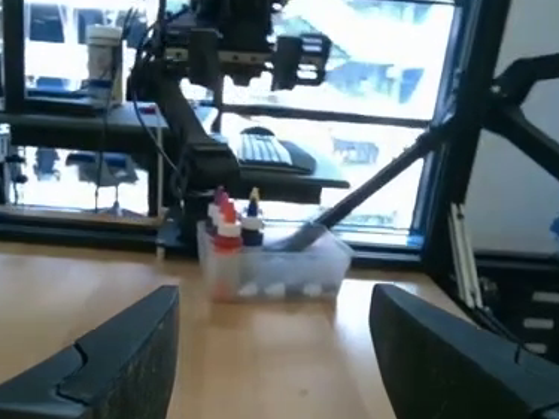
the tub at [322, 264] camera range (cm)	61.4
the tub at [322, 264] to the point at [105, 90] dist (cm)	94.2
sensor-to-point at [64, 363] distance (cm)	6.5
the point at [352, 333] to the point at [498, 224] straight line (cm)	332.9
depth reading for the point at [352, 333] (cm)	55.4
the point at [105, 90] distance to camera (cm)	128.3
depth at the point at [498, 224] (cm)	356.2
